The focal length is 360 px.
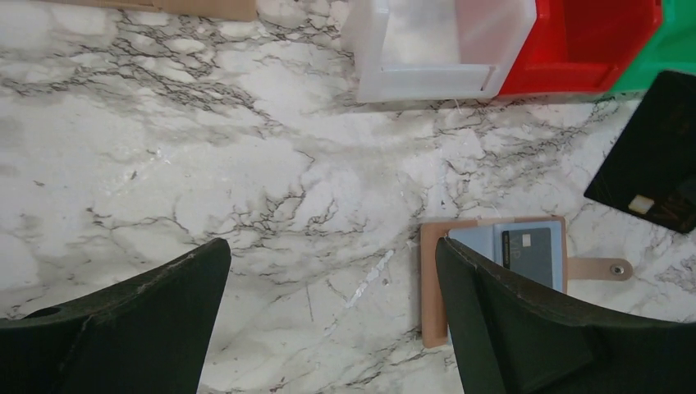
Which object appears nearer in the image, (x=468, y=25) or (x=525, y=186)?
(x=468, y=25)

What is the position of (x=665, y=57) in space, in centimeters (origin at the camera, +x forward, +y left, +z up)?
(32.4, -28.8, 13.2)

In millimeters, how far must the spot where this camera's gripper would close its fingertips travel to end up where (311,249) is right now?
134

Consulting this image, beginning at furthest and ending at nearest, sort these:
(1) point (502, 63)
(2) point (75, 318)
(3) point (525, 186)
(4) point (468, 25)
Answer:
(3) point (525, 186) > (4) point (468, 25) > (1) point (502, 63) > (2) point (75, 318)

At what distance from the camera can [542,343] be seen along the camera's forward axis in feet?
0.231

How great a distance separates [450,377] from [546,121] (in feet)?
0.841

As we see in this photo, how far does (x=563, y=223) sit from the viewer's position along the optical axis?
34.3 centimetres

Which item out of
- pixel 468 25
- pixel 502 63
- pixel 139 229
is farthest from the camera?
pixel 468 25

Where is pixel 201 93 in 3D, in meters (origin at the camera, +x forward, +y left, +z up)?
(0.258, 0.109, 0.079)

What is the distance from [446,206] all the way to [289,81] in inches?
6.59

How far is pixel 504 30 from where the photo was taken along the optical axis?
264mm

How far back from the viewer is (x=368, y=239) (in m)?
0.292

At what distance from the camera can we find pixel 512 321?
0.272 ft

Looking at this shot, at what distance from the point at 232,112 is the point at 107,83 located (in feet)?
0.275

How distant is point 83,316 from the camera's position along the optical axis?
69 millimetres

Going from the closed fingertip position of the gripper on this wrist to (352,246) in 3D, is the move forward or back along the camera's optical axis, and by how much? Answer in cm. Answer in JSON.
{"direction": "forward", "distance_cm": 13.9}

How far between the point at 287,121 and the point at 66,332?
22.9 cm

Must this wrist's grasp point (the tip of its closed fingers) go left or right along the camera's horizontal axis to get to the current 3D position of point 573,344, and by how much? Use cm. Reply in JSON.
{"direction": "right", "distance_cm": 4.6}

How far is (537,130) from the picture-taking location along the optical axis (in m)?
0.340

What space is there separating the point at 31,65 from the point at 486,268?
299mm

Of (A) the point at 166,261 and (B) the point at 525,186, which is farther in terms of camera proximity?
(B) the point at 525,186

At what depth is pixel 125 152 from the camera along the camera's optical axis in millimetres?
245

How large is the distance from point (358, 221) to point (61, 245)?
20.6 cm

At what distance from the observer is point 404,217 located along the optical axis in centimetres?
30.1

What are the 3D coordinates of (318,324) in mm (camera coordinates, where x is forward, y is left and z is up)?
(281, 26, -98)

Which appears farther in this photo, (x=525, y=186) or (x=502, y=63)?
(x=525, y=186)

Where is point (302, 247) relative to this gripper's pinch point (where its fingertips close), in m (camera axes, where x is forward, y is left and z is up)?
(0.129, 0.031, -0.017)
